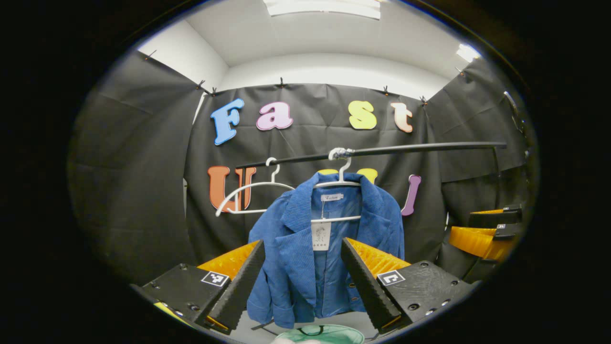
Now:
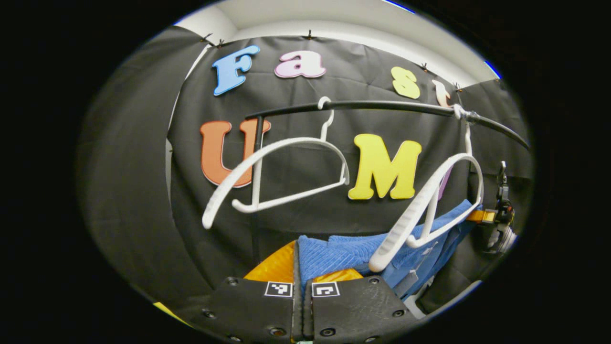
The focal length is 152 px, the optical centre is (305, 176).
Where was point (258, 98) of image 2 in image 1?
[246, 147]
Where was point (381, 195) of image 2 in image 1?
hidden
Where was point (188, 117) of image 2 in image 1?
[197, 161]
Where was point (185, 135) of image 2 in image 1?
[196, 175]
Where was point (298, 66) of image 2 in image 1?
[272, 118]
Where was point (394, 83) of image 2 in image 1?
[350, 119]
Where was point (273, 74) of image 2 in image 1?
[255, 127]
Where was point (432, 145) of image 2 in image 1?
[391, 167]
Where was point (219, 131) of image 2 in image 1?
[221, 173]
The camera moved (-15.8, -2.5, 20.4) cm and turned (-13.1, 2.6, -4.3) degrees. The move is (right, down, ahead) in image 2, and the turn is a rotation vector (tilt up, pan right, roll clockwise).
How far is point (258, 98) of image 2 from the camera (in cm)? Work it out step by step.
Match in image 1: (246, 147)
Lens distortion: too large to triangulate
Depth ≈ 50.2 cm
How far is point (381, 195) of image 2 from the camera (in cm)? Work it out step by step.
Match in image 1: hidden, so can't triangulate
Depth ≈ 56.3 cm
